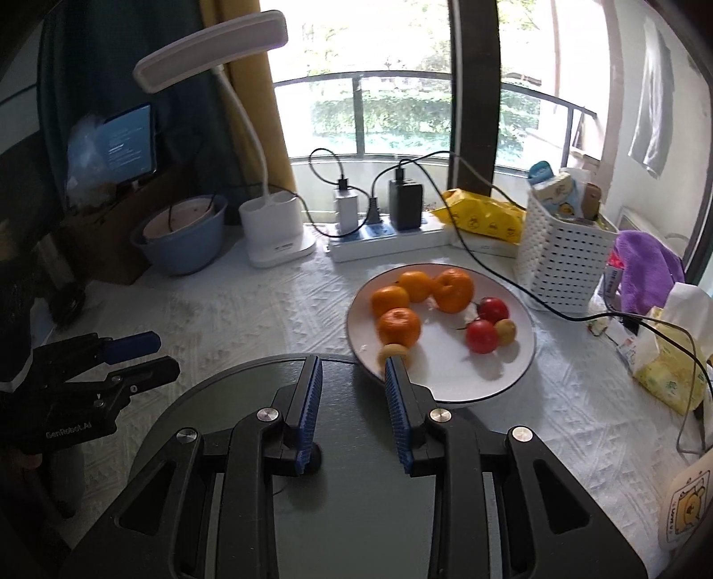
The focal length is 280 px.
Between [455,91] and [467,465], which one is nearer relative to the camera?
[467,465]

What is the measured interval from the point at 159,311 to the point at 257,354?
17.7cm

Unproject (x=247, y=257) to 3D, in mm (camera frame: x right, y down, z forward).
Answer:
(-160, -51, 392)

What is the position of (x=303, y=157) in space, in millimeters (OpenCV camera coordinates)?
(-362, -968, 1808)

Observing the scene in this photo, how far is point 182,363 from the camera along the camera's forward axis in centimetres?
24.2

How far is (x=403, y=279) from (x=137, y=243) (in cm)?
36.7

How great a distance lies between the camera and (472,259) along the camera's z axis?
14.03 inches

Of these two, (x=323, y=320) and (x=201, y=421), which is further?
(x=323, y=320)

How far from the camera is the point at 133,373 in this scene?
127 mm

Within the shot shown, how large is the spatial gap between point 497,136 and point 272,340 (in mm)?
432

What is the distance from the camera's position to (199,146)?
386mm

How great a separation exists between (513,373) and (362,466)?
0.449 ft

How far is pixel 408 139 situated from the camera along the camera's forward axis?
1.62 m

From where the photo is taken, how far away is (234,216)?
46.4cm

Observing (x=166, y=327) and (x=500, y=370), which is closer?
(x=500, y=370)

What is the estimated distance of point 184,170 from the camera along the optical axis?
1.408 ft

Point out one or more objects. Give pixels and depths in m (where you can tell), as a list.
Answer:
- grey tray (357,512): 0.138 m
- white plate (450,379): 0.209 m
- yellow bag (486,218): 0.336 m
- white basket (564,258): 0.220 m
- blue basin (183,241): 0.307 m
- tissue pack (669,356)

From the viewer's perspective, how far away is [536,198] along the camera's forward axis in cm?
23.9
